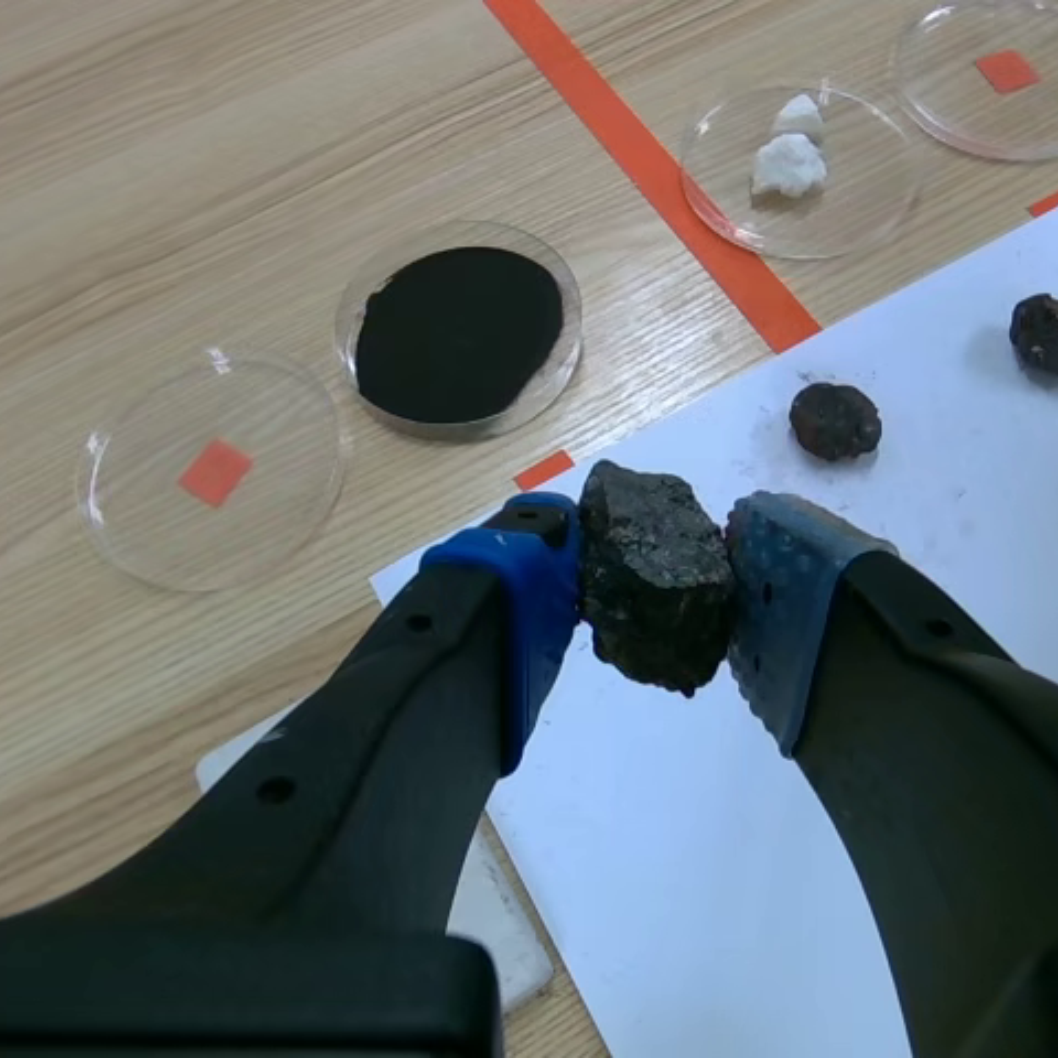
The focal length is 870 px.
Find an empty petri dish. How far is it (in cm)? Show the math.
Pixel: (214, 468)
Endpoints: (106, 556), (327, 395)
Size in pixels = √((327 - 106)² + (556 - 395)²) = 273 px
Actual size ≈ 9.4 cm
Distance = focal length × actual size / size in pixels = 870 × 9.4 / 273 = 30.0 cm
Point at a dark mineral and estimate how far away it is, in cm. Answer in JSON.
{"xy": [649, 569], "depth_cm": 13.5}
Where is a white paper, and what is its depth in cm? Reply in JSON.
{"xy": [1012, 574], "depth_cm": 26.6}
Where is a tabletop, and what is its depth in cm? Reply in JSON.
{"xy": [89, 221], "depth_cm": 36.6}
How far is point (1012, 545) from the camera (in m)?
0.269
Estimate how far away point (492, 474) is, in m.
0.297
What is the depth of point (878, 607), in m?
0.105
